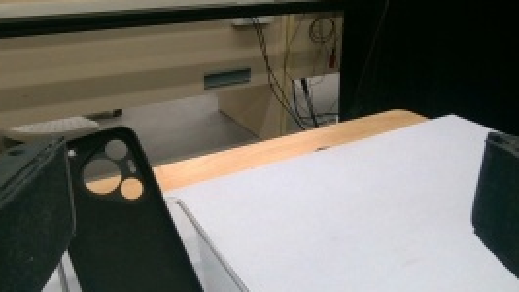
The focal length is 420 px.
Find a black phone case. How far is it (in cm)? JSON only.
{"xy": [142, 291], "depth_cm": 30.3}
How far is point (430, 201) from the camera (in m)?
0.474
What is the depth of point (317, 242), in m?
0.409
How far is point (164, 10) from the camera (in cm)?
114.6
